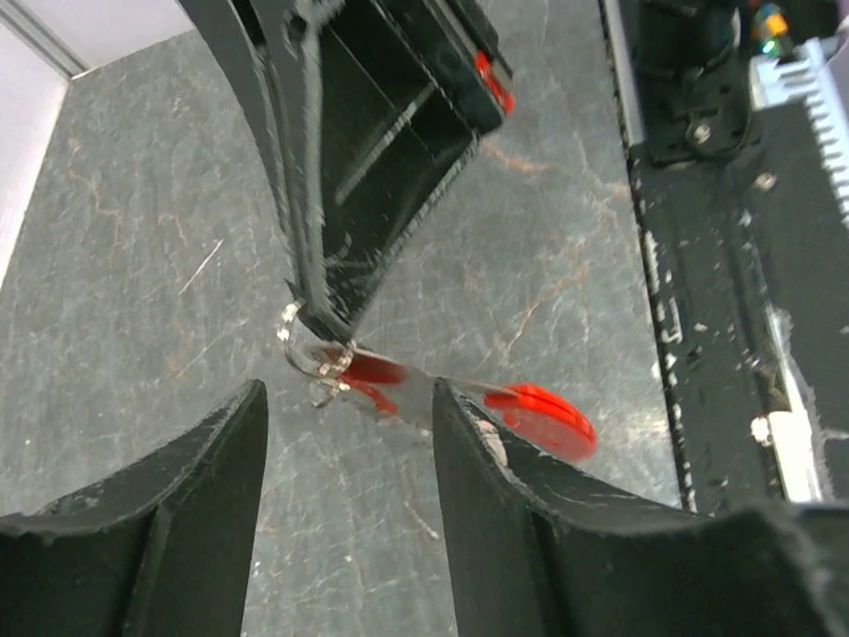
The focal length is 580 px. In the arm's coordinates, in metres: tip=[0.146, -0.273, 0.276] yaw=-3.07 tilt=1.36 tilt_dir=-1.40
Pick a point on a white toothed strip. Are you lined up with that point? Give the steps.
White toothed strip: at (785, 82)
Going straight down, the gripper lands at: (530, 514)
Offset right in the image ≈ 0.216 m
Offset up in the image ≈ 0.276 m
Image right, in the arm's axes = (cos(yaw), sin(yaw)) = (cos(-3.07), sin(-3.07)) = (-0.997, -0.072)
Image up, in the arm's axes = (-sin(yaw), cos(yaw)) = (0.072, -0.997)
Move = offset right × image right + offset up × image up = 0.216 × (-0.997, -0.072) + 0.276 × (0.072, -0.997) = (-0.195, -0.291) m
New position = tip + move = (0.146, -0.273) + (-0.195, -0.291) = (-0.049, -0.564) m
Distance to move = √((-0.195)² + (-0.291)²) = 0.350 m
Lined up (within 0.02 m)? 0.350 ≥ 0.02, so no
